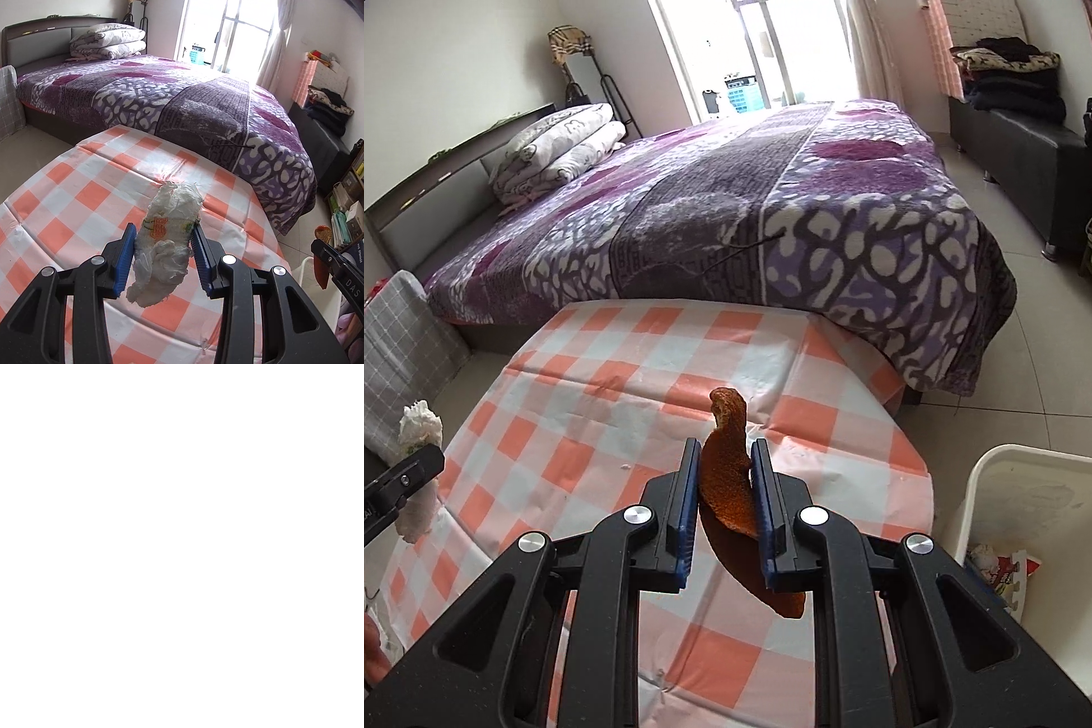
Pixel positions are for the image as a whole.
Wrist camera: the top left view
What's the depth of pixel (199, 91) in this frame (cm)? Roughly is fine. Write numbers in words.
sixty-three centimetres
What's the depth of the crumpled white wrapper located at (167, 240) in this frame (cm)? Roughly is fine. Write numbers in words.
ten centimetres
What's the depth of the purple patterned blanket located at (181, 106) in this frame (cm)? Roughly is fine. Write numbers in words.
fifty centimetres
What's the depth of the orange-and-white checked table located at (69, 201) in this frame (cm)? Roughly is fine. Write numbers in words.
twenty-nine centimetres
